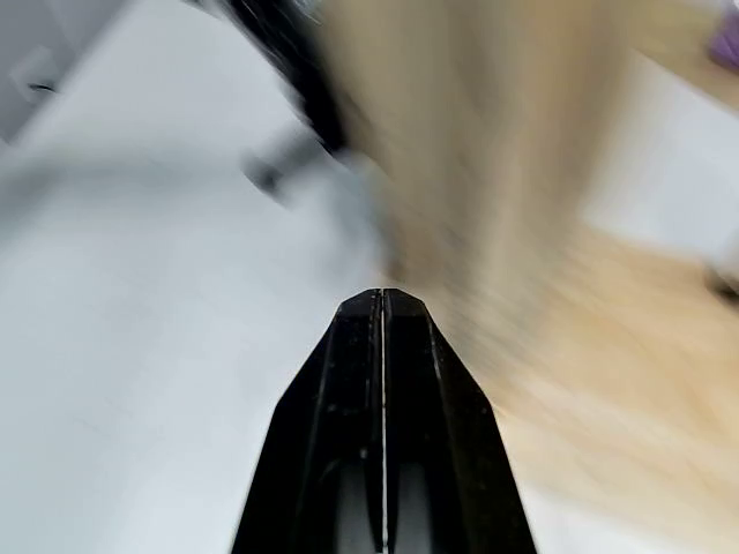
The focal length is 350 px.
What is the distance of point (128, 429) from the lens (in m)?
0.165

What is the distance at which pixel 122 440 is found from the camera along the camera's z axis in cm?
16.2

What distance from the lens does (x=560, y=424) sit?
17.3 centimetres

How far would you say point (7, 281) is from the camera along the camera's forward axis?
21.8 cm

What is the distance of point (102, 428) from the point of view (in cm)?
16.5

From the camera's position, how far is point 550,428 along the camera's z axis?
0.171 meters
